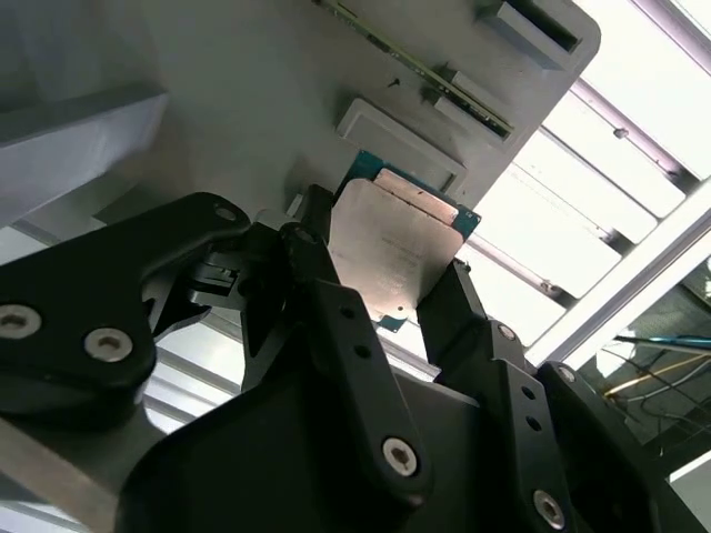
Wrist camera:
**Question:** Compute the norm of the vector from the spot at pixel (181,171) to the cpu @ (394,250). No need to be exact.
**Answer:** The direct distance between the spot at pixel (181,171) and the cpu @ (394,250) works out to 0.11 metres.

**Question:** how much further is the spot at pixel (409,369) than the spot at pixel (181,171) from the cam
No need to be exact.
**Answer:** The spot at pixel (409,369) sits deeper in the scene than the spot at pixel (181,171), by 0.06 metres.

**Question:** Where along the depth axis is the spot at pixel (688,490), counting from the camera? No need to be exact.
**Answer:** The distance from the camera to the spot at pixel (688,490) is 1.05 metres.

